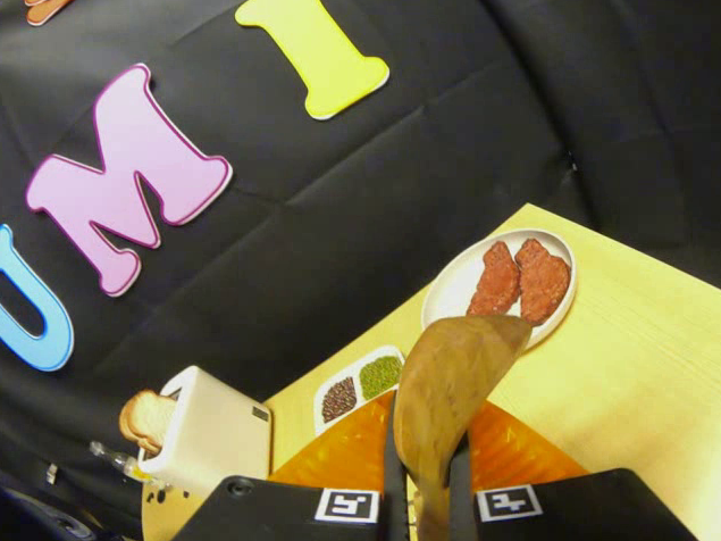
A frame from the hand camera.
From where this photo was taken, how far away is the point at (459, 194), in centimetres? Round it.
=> 67 cm
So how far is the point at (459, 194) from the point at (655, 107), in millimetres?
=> 452 mm
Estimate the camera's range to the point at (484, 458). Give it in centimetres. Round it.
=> 9 cm
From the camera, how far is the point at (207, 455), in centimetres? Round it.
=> 38 cm
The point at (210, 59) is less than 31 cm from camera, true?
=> no
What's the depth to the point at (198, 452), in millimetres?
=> 377 mm
